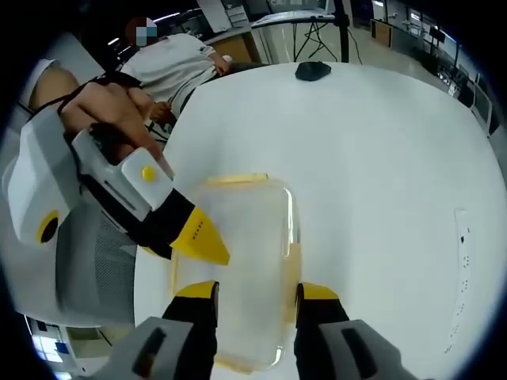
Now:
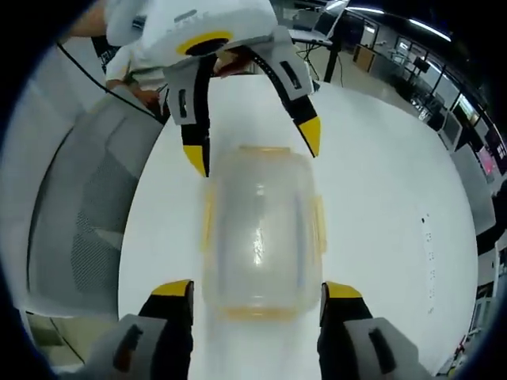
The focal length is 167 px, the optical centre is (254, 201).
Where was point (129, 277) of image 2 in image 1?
[141, 293]
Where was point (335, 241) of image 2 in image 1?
[337, 278]
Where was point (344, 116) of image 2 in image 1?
[362, 102]
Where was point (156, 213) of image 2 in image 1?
hidden
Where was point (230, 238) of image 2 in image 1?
[217, 269]
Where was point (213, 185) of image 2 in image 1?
[204, 210]
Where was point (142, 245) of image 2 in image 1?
[148, 267]
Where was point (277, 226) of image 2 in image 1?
[266, 259]
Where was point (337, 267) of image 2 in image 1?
hidden
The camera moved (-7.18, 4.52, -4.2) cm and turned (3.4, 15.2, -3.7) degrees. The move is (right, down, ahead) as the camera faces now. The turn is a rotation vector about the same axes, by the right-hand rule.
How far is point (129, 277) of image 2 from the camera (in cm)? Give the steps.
Same point in image 1: (141, 293)
Lens distortion: too large to triangulate
Depth by eye ≈ 18.9 cm
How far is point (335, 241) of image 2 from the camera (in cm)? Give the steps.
Same point in image 1: (337, 278)
Lens distortion: too large to triangulate
Depth by eye ≈ 21.5 cm
